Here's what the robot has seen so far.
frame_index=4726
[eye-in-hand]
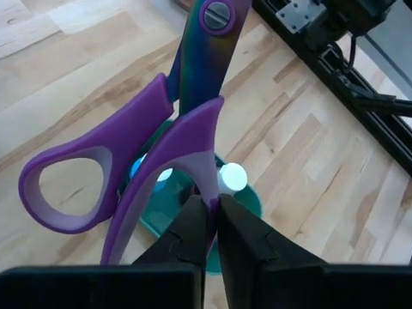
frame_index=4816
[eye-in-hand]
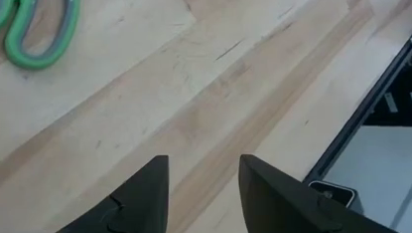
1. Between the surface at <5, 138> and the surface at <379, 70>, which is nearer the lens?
The surface at <5, 138>.
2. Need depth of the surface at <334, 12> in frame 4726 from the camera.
18.2 inches.
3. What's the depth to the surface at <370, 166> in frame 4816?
82.4 inches.
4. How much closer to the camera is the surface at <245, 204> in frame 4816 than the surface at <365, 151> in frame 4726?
16.2 inches.
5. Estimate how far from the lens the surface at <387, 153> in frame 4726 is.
21.2 inches.
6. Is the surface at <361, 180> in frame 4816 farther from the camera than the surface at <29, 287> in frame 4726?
Yes.
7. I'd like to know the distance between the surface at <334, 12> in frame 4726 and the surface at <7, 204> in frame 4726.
20.8 inches.
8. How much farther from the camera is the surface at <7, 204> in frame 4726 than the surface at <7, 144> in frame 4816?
3.2 inches.
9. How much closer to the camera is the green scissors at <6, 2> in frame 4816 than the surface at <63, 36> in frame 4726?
6.9 inches.
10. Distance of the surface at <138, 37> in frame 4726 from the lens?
15.4 inches.
